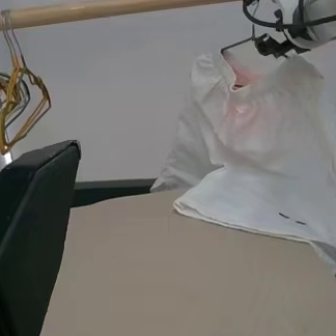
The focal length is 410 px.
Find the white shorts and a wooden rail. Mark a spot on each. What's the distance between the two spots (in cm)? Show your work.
White shorts: pixel (275, 159), depth ≈ 62.8 cm
Wooden rail: pixel (124, 5), depth ≈ 61.5 cm
Difference across the image ≈ 32.8 cm
Depth difference = 62.8 − 61.5 = 1.3 cm
Distance = √(difference across the image² + depth difference²) = √(32.8² + 1.3²) = 32.8 cm
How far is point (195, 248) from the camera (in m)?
0.498
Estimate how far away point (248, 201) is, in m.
0.594
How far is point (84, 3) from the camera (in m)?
0.618
